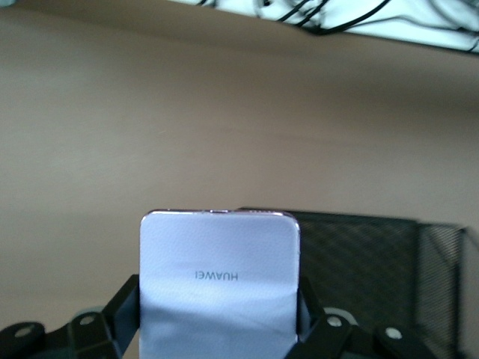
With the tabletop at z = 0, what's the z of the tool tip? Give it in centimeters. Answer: 18.6
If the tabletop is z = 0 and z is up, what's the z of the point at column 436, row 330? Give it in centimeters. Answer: 3.8
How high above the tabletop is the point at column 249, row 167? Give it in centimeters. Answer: 0.0
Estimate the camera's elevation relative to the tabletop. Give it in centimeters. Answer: 35.2
